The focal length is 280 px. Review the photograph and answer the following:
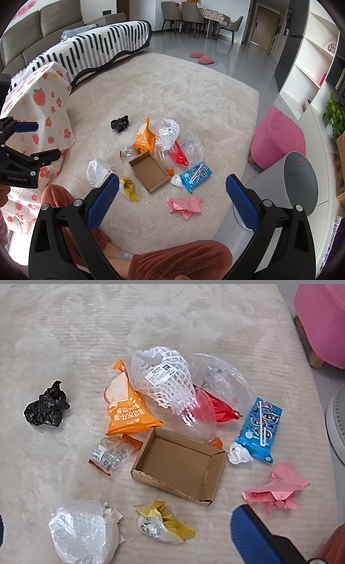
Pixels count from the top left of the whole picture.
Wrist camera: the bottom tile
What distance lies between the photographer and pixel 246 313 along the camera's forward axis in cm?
76.8

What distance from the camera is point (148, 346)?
67.3 cm

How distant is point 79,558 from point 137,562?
10.4 centimetres

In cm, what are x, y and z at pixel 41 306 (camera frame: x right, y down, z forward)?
(-39.6, -37.9, 74.8)

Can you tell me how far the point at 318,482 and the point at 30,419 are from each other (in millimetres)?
622

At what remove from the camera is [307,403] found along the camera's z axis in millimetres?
624

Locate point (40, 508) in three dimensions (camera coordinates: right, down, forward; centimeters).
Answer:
(-24.4, 16.0, 46.2)

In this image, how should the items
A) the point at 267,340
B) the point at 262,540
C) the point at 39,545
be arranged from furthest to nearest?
the point at 267,340 > the point at 39,545 > the point at 262,540

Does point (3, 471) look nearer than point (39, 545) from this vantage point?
No

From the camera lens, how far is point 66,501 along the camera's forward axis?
0.474m

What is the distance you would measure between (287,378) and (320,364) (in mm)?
135

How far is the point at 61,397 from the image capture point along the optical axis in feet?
1.802

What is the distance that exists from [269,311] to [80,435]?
2.184 ft

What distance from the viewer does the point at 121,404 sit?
0.505 meters

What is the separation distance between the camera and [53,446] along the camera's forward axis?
52.7 centimetres

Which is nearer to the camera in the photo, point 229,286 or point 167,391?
point 167,391

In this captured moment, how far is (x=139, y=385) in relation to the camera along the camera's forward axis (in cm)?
56.9

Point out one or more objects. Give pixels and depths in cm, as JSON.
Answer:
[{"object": "cream shaggy rug", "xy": [70, 289], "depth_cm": 79.1}]
